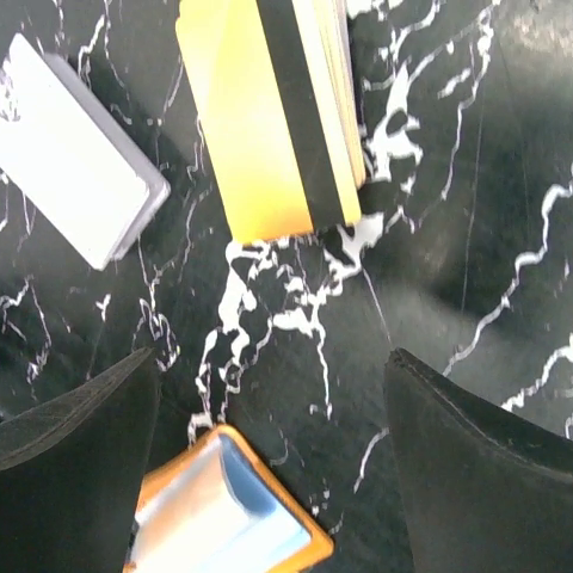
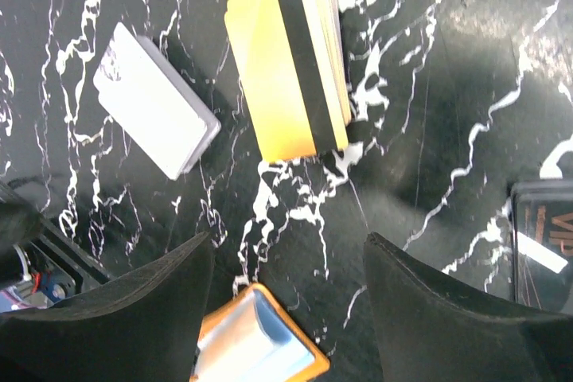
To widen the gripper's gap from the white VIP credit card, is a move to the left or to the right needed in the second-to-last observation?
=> right
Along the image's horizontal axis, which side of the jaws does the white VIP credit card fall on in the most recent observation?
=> left
